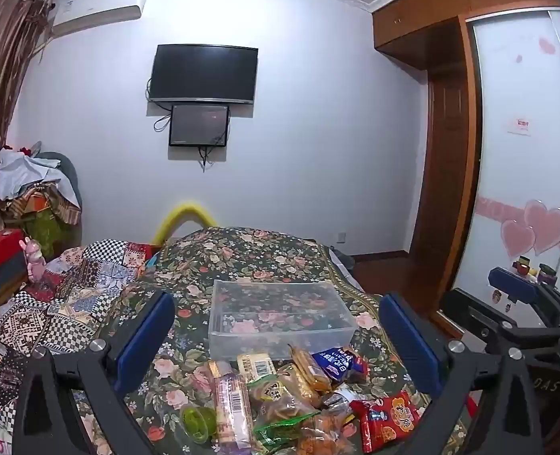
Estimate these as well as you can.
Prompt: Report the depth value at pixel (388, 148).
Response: 2.02 metres

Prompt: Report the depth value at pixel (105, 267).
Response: 0.91 metres

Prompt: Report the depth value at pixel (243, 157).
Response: 1.69 metres

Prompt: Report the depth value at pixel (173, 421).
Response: 0.23 metres

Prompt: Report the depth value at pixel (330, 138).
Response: 1.83 metres

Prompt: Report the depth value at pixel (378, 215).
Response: 2.21 metres

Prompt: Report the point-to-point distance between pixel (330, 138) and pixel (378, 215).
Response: 0.88 metres

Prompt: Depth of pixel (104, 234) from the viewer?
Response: 1.52 metres

